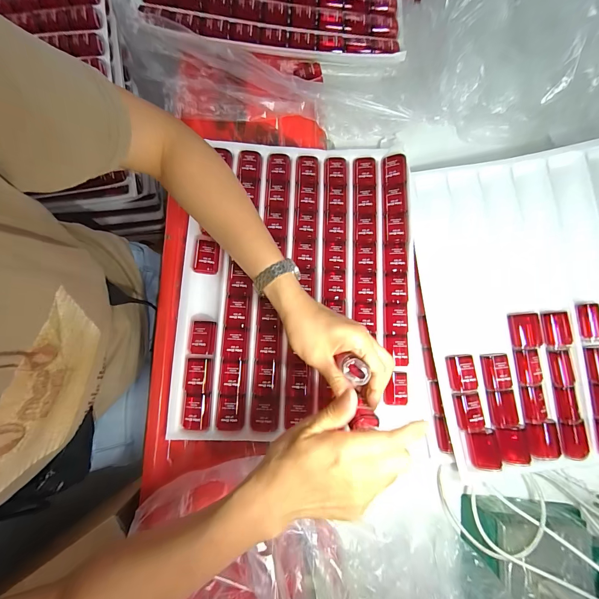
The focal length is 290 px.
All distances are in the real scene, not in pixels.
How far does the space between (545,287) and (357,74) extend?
42.0cm

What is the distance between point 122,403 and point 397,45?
64.5 cm

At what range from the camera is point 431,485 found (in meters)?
0.367

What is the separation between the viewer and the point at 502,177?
395 mm

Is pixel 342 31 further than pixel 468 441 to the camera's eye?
Yes

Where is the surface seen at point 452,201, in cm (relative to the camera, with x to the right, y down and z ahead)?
(21.3, -13.6, 40.7)

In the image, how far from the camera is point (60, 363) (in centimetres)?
26.1

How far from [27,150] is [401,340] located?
39.7 cm

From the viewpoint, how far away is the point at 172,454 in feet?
1.198

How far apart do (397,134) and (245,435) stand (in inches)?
18.37

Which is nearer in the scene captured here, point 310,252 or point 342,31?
point 310,252

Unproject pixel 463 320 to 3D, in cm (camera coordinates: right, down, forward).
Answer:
(21.5, 2.7, 38.4)

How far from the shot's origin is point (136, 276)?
433 mm

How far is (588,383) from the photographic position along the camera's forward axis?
35.4 centimetres

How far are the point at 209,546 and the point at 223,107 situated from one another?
20.34 inches

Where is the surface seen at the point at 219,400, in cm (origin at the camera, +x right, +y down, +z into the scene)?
(-9.5, 12.1, 35.2)

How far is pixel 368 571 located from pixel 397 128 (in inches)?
22.48

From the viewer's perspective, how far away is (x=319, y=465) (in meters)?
0.226

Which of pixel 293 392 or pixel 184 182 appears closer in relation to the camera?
pixel 184 182

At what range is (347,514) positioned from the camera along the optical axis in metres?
0.231

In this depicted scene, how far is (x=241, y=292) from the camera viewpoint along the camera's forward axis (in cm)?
37.3

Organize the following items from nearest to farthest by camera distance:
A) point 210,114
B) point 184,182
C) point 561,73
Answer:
1. point 184,182
2. point 561,73
3. point 210,114

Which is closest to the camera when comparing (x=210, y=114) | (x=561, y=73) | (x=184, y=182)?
(x=184, y=182)
